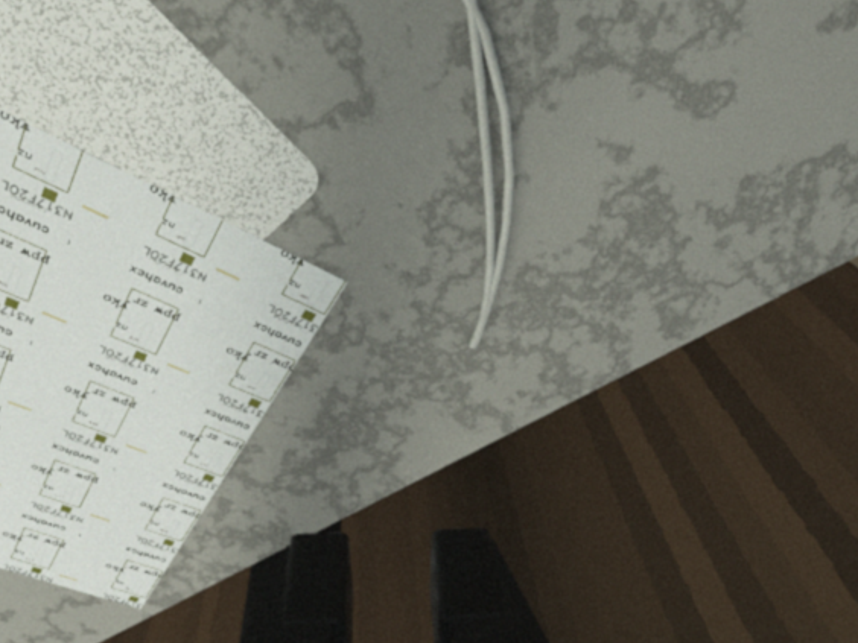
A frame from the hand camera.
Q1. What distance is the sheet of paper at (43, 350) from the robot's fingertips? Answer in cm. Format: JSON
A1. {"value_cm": 31.2}

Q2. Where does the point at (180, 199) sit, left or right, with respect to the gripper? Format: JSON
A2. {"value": "left"}

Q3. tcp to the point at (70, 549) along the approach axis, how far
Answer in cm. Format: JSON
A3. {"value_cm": 22.3}

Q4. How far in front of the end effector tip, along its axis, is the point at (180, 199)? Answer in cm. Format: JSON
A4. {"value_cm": 23.2}

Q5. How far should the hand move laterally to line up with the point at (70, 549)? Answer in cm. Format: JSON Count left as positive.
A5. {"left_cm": 20.1}

